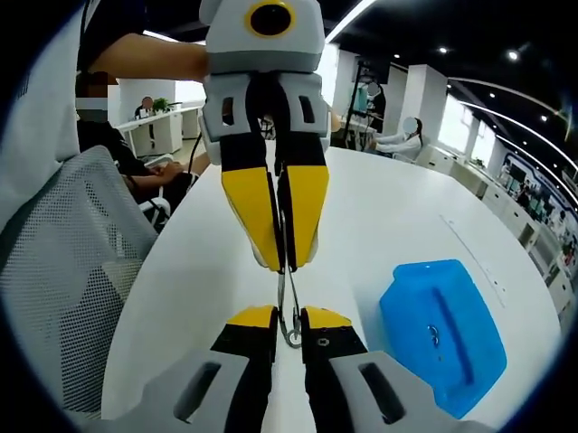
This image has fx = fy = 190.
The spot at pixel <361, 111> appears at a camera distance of 63.1 in.
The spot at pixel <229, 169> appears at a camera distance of 3.2 in.
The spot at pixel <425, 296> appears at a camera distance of 7.2 in.
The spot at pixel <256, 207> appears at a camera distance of 3.2 in.
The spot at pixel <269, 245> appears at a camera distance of 3.2 in.
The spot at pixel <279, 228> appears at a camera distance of 3.4 in.
